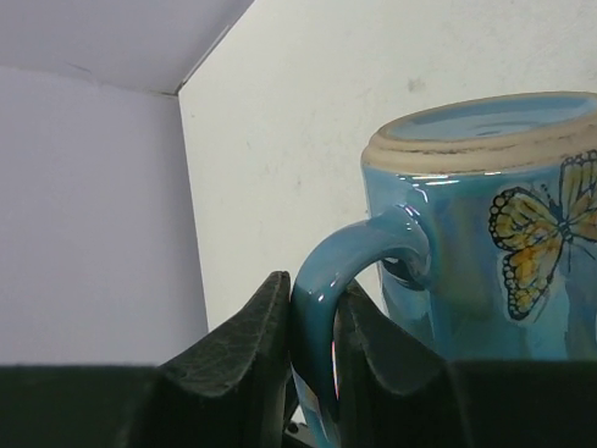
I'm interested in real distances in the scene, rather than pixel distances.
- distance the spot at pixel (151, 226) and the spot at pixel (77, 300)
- Straight line: 16.7 centimetres.
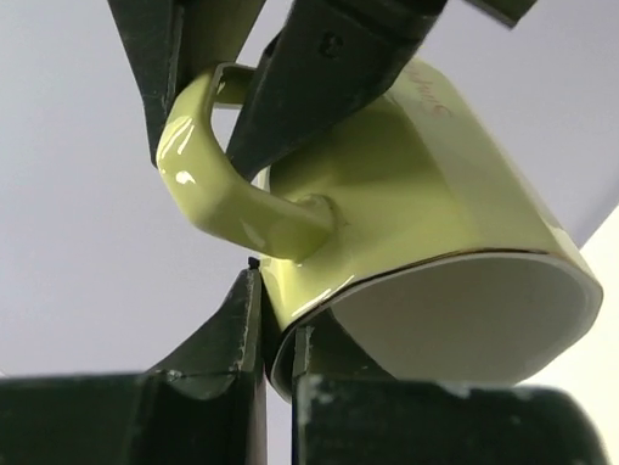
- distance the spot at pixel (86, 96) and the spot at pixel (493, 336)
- Straight line: 58.8 centimetres.
